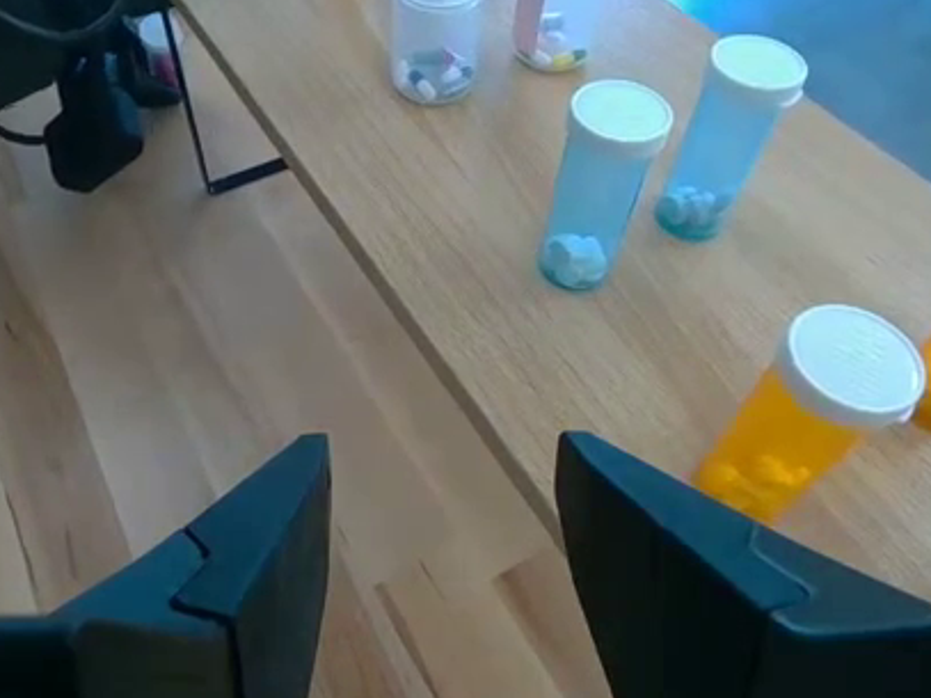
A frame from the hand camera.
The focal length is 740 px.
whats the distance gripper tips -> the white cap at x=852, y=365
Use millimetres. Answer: Looks like 90 millimetres.
